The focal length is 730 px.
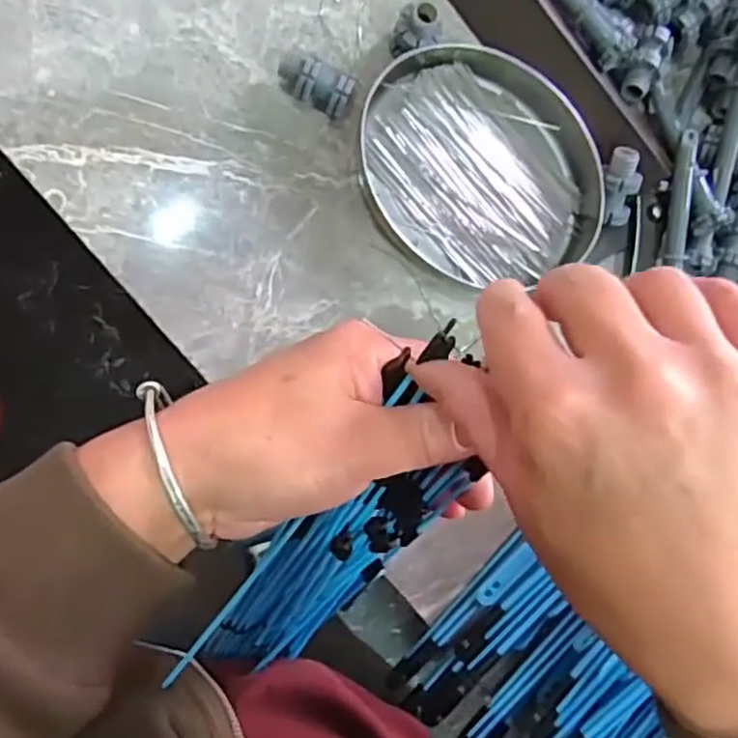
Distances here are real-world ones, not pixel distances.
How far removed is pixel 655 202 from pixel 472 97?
11.7 centimetres

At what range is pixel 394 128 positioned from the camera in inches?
15.01

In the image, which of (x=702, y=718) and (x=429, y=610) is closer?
(x=702, y=718)

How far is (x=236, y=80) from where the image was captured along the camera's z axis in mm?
373

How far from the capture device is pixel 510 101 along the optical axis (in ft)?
1.310

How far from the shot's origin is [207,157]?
371 millimetres

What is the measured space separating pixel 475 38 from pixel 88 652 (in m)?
0.352

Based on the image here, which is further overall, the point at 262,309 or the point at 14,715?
the point at 262,309

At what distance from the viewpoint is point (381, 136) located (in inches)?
14.98

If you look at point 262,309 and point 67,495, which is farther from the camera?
point 262,309

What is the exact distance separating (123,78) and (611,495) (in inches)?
12.47

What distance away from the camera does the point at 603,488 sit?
174 mm

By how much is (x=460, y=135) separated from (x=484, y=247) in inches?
2.40

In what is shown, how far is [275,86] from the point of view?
37.7cm

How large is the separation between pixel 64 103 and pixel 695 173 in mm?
331

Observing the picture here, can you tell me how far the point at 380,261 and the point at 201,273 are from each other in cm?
9.3

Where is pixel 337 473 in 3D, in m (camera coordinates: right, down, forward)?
(-0.010, 0.033, 0.232)

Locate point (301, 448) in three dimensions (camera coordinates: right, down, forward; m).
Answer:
(-0.021, 0.025, 0.226)

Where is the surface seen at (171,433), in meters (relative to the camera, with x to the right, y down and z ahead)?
(-0.061, 0.020, 0.226)

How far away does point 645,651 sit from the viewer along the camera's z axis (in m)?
0.181

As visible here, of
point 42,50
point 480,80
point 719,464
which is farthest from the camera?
point 480,80

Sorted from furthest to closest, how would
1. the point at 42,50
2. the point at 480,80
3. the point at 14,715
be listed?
the point at 480,80 > the point at 42,50 > the point at 14,715

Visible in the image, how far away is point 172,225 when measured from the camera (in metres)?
0.366
